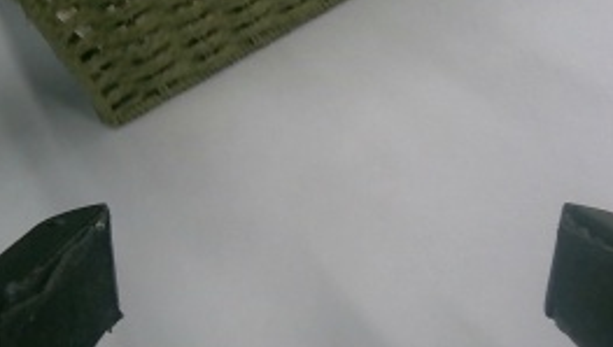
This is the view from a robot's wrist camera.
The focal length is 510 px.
Of the two, the surface at <187, 124> and the surface at <574, 308>, the one nearest the camera is the surface at <574, 308>.
The z-distance from the camera to the surface at <567, 12> is 25.8 centimeters.
Judging by eye, the surface at <73, 89> is 27.5 centimeters from the camera.
The camera depth at the surface at <367, 196> is 21.6 centimeters.
From the lens, the surface at <392, 224> is about 20.7 centimeters away.
distance from the surface at <367, 196> to the surface at <392, 224> is roughly 1.7 centimeters
Along the camera's viewing axis, the surface at <350, 66> is 25.7 centimeters out.
